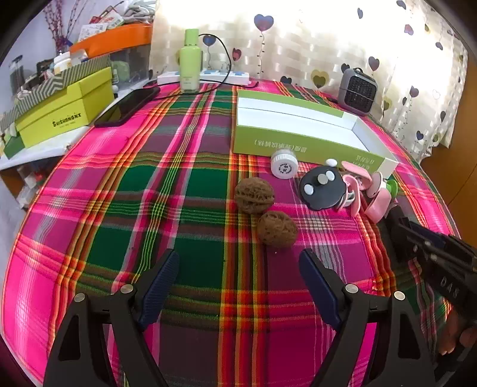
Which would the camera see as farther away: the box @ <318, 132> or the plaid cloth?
the box
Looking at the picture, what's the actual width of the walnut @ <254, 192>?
approx. 3.0 centimetres
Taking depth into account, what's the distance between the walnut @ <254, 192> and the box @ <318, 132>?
approx. 20.8 centimetres
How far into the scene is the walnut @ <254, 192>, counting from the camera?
approx. 13.5 centimetres
